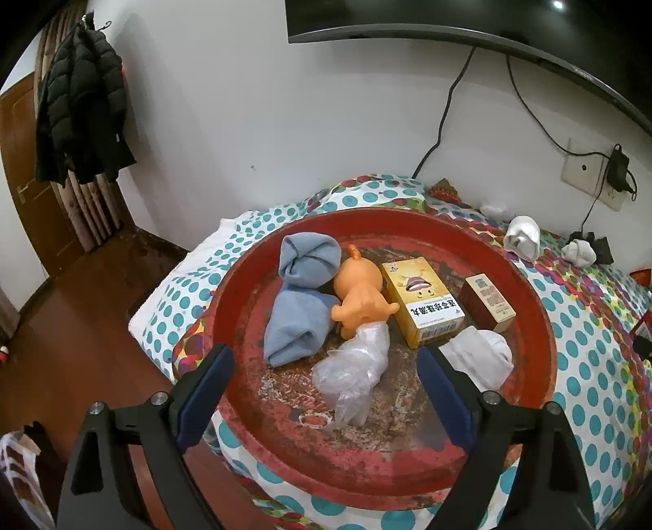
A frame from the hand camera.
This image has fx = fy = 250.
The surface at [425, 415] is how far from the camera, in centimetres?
Depth: 16.2 centimetres.
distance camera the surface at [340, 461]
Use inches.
5.6 inches or so.
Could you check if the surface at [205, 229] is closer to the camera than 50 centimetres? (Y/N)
N
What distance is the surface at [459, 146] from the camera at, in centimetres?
The surface at [459, 146] sits about 37.0 centimetres away.
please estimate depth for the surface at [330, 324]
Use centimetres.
Around 20.6 centimetres.
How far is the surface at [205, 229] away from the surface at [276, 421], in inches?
approx 40.9 inches
